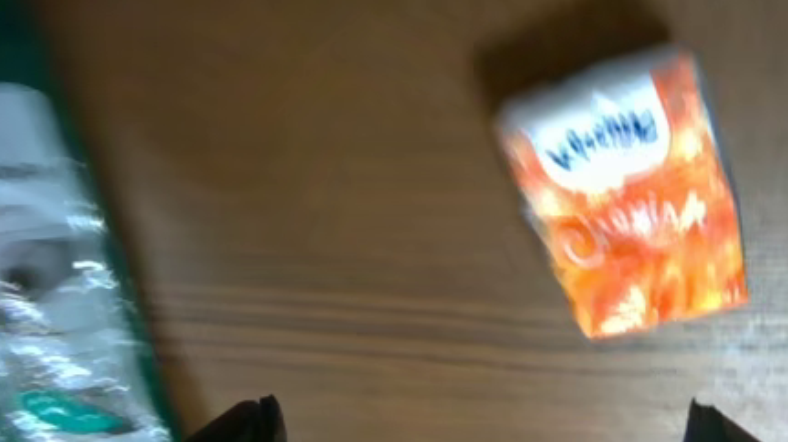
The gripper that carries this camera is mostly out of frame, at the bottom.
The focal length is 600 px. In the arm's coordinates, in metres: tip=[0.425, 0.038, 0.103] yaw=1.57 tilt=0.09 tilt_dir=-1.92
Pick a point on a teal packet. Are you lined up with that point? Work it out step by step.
Teal packet: pixel (8, 260)
Spot straight below the gripper: (497, 200)
Error right in the image ≈ -0.168 m
Error up in the image ≈ -0.023 m
Image right, in the arm's axes = (cos(yaw), sin(yaw)) = (cos(1.57), sin(1.57)) = (0.001, 1.000)
Image up, in the arm's axes = (-sin(yaw), cos(yaw)) = (-1.000, 0.001)
Move = error right * image right + error up * image up = -0.168 * (0.001, 1.000) + (-0.023) * (-1.000, 0.001) = (0.023, -0.168) m
Goal = tip + move = (0.425, 0.038) + (0.023, -0.168) = (0.448, -0.130) m
Length of the move = sqrt(0.023^2 + (-0.168)^2) = 0.170 m
Lined up (within 0.02 m)? 0.170 >= 0.02, so no
